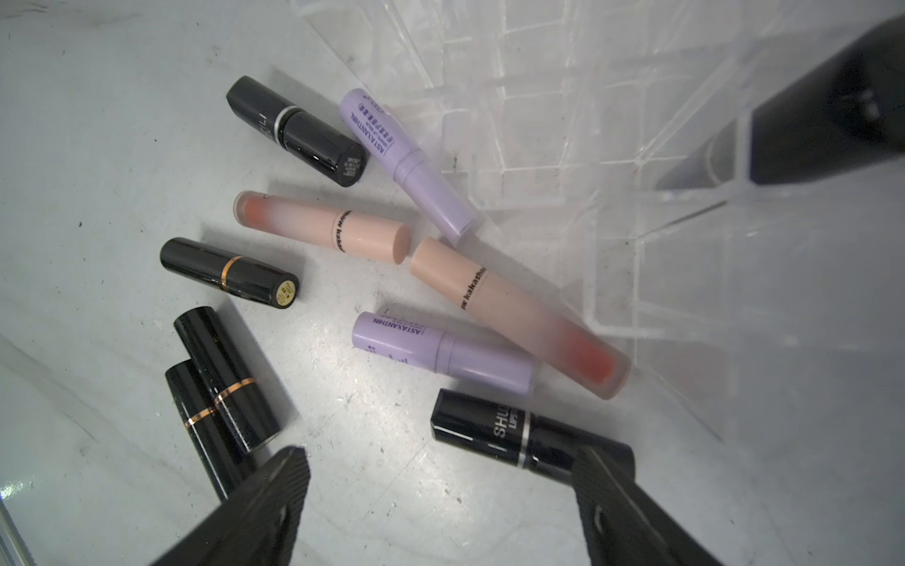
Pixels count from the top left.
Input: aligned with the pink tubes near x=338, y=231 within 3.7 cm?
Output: nope
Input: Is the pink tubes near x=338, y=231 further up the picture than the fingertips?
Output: Yep.
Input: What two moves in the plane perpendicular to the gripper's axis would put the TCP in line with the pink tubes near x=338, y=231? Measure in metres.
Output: It's 0.047 m to the left and 0.043 m up.
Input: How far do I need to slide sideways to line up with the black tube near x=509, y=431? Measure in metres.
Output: Probably 0.027 m to the right.
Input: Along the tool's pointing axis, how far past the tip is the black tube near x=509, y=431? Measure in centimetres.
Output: That'd be 2.6 cm.
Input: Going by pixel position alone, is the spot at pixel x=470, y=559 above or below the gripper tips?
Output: In the image, the spot at pixel x=470, y=559 is below the gripper tips.
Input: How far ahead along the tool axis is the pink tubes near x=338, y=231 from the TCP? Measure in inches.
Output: About 3.0 in along the axis.
